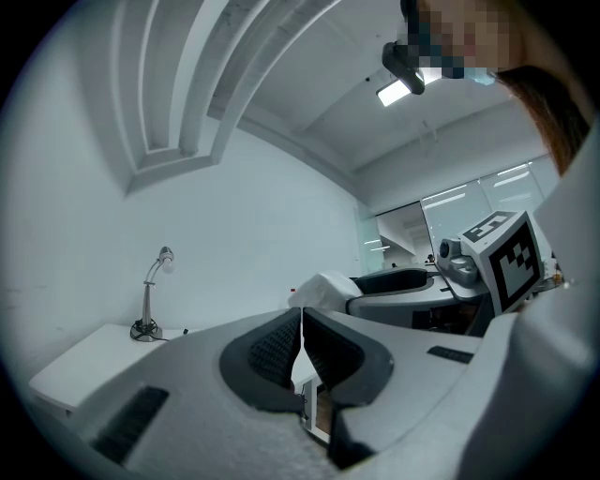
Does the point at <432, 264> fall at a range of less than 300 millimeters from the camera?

Yes

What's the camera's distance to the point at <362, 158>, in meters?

2.535 meters

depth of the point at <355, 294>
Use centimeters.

13.9 centimeters

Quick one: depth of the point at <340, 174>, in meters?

2.429 meters

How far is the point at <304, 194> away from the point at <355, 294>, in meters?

1.384 meters

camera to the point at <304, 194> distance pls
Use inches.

55.9 inches

